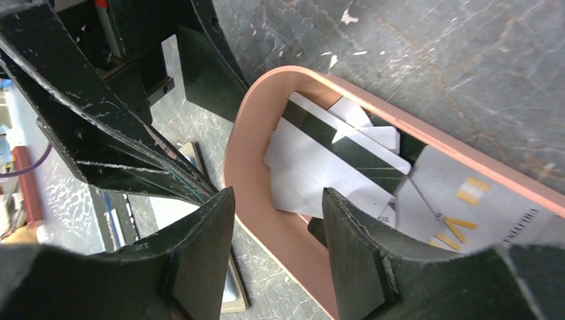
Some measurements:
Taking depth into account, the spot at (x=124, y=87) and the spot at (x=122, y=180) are two inches apart.
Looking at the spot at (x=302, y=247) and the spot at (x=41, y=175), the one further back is the spot at (x=41, y=175).
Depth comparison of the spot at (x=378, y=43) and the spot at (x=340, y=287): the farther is the spot at (x=378, y=43).
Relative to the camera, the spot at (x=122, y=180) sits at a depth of seven inches.
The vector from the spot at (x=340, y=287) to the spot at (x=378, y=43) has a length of five inches.
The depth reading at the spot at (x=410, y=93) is six inches.
